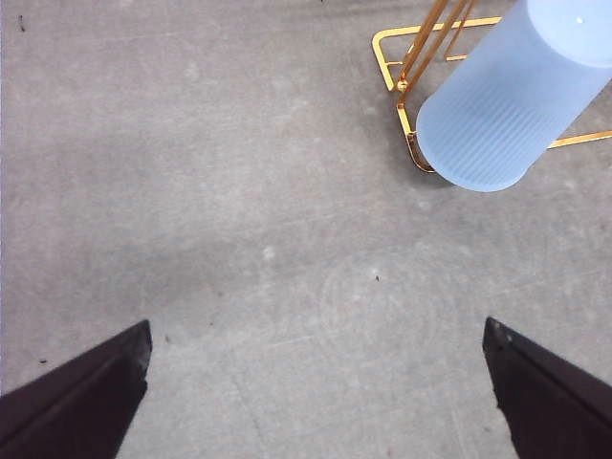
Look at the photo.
Operator: How far from the camera would you say point (349, 279) is? No need to be exact.
Robot: 308 millimetres
Operator: whether point (484, 103) is farther from the viewer than point (479, 402)
Write 1 for yes and 0 for no.
Robot: 0
Operator: What is the depth value of point (351, 74)? No need to be exact.
Robot: 359 millimetres
Operator: Point (88, 43) is how far from the camera? No need to be exact.
Robot: 332 millimetres
Operator: Distance, point (462, 313) to point (349, 279)? No need to be exact.
Robot: 85 millimetres
Operator: How much distance separates the camera from point (354, 326)? No need to be exact.
Robot: 298 millimetres
Operator: Distance between point (351, 74) and point (479, 402) please
No need to be exact.
Robot: 266 millimetres
